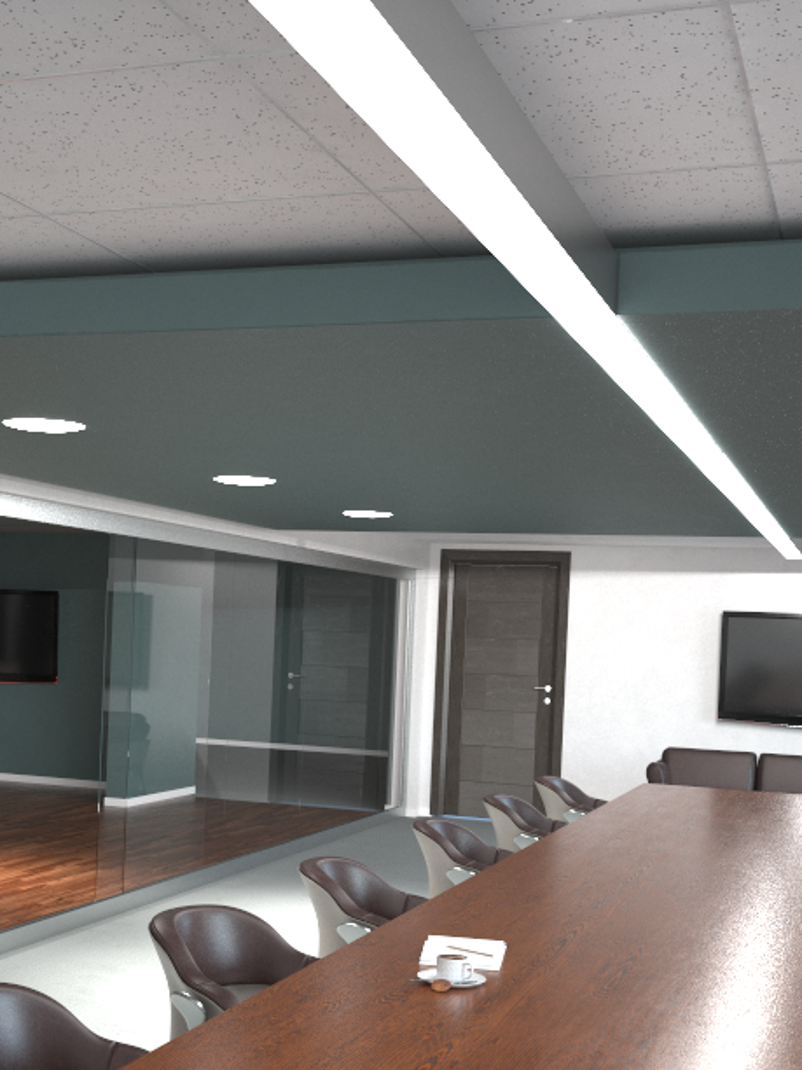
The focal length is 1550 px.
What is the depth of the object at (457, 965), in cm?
330.3
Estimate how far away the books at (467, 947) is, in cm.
359.5
